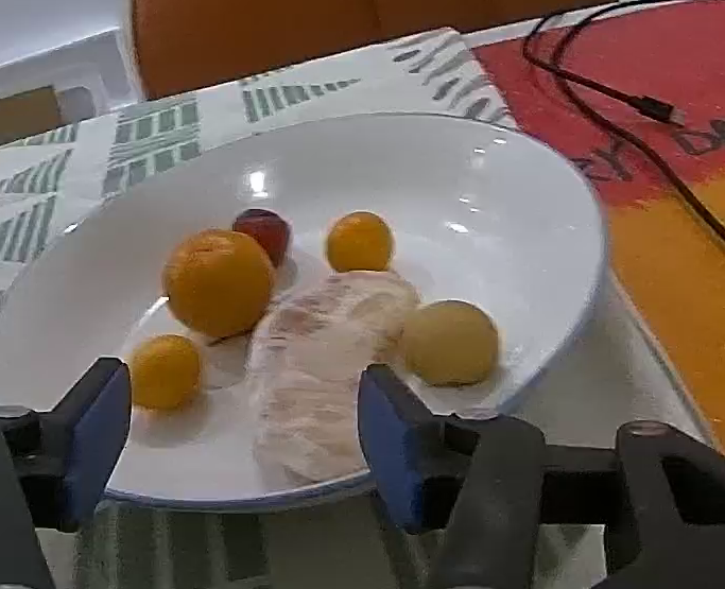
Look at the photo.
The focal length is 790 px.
lens-to-spot at x=724, y=312 distance: 0.25 metres
range to the spot at x=663, y=115: 0.36 metres
the spot at x=722, y=29 z distance from camera: 0.45 metres
viewer distance to the spot at x=583, y=429: 0.21 metres
the spot at x=311, y=232 camera range: 0.32 metres
the spot at x=530, y=245 or the spot at x=556, y=458 in front: the spot at x=556, y=458
